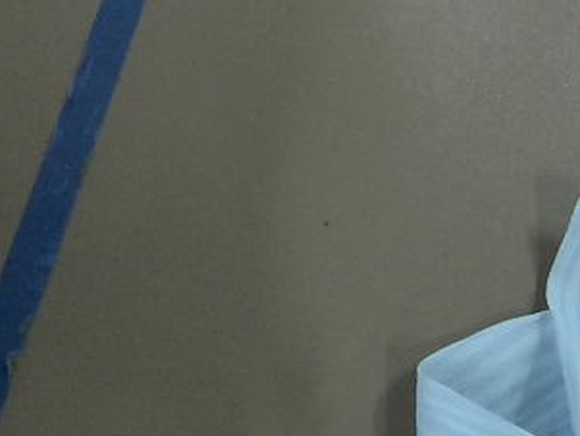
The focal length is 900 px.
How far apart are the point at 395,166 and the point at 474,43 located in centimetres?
4.5

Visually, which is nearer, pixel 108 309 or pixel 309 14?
pixel 108 309

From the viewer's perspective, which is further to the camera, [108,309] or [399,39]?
[399,39]

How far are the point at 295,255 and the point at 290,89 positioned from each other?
0.144 feet

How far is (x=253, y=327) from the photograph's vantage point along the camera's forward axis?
218 millimetres

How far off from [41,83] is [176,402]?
0.083 meters

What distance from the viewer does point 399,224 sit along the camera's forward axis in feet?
0.753

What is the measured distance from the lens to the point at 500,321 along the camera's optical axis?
22.8 centimetres

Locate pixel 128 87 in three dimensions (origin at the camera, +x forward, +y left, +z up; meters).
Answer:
(0.226, 0.040, 0.032)

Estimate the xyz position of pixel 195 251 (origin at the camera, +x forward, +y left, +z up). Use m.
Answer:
(0.220, 0.022, -0.008)

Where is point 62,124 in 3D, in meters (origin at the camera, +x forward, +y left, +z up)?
(0.221, 0.054, 0.023)

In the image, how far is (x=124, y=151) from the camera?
0.222 meters

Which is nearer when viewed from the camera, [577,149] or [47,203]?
[47,203]

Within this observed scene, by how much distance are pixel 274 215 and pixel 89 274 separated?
4.5cm

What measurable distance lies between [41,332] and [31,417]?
1.8 centimetres

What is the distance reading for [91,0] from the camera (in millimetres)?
230

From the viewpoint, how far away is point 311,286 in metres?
0.222

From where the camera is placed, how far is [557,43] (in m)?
0.250

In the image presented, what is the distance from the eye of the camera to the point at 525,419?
0.223 m

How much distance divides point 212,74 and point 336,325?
0.232 feet

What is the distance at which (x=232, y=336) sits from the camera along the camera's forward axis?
216 millimetres
